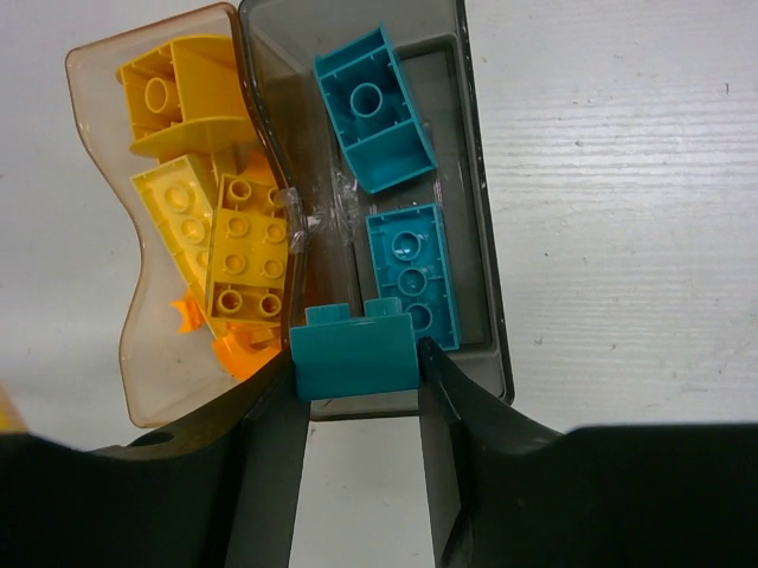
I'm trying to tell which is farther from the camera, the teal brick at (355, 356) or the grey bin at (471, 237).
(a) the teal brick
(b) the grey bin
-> b
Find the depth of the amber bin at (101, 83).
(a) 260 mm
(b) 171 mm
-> a
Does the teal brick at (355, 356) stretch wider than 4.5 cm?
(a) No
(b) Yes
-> a
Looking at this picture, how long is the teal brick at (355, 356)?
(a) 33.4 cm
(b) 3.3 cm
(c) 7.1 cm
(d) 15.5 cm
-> b
